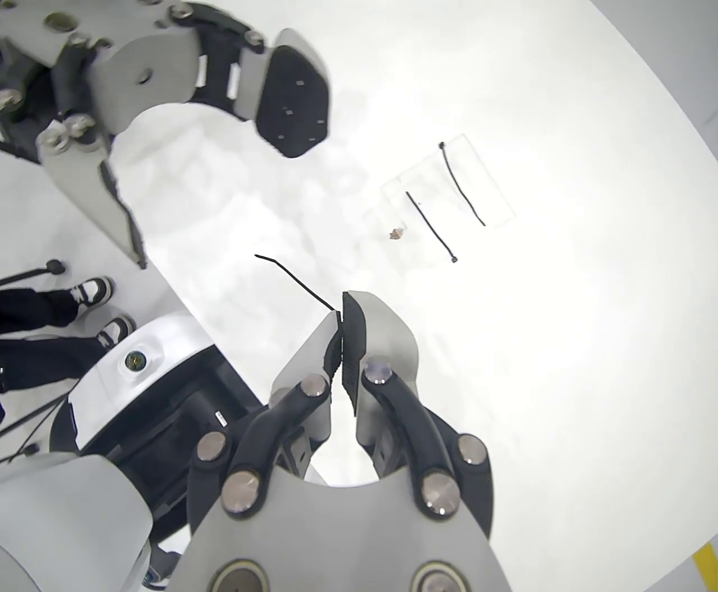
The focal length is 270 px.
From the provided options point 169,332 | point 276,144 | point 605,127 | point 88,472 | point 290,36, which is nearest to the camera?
point 290,36

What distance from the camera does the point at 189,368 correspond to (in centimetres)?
62.7

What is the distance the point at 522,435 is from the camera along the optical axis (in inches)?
11.48

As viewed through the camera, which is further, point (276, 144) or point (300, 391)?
point (276, 144)

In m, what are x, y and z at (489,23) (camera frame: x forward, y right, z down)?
(0.282, 0.164, -0.322)

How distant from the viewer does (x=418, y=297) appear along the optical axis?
0.300 m

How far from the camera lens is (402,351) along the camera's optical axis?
0.089 metres

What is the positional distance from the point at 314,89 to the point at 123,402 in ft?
2.443

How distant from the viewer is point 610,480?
0.282m

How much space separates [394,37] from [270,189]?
230mm

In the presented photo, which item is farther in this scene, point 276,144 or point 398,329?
point 276,144

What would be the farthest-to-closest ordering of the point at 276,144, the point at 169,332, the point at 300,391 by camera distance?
the point at 169,332, the point at 276,144, the point at 300,391

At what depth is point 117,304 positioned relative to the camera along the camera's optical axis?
1.012 m

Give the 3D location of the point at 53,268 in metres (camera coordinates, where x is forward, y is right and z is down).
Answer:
(0.988, -1.151, -0.117)

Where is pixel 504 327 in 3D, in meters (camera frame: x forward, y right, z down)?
(0.292, 0.169, 0.033)

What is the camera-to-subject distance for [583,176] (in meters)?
0.280

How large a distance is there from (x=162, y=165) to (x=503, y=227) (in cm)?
40.7

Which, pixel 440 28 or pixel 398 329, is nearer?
pixel 398 329

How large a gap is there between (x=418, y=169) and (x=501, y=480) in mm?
357

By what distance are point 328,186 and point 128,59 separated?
8.55 inches

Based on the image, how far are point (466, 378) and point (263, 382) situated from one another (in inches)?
9.06

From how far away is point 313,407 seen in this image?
3.20 inches

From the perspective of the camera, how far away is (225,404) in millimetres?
670
